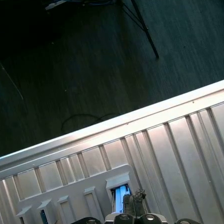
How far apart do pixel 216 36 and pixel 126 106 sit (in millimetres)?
683

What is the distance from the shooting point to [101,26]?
3.882ft

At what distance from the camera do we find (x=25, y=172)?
0.340m

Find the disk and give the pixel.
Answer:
[119,194]

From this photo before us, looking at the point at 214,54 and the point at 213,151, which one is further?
the point at 214,54

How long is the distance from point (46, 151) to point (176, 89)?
0.949m

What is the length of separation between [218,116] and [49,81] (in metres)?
1.024

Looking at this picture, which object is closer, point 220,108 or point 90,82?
point 220,108

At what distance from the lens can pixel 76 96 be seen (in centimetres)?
115.8

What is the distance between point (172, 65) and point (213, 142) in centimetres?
89.3

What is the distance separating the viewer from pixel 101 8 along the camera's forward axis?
46.94 inches

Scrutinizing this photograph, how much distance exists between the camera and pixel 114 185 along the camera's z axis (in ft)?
0.959

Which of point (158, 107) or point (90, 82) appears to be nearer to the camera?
point (158, 107)

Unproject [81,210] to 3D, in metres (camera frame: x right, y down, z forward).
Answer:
(-0.051, 0.164, 0.324)

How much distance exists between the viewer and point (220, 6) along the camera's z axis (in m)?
1.170

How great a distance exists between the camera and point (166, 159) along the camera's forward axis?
335 mm

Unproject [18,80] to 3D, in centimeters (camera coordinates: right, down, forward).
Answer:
(-56.0, -18.9, 118.6)

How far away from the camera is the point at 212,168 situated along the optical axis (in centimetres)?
33.1
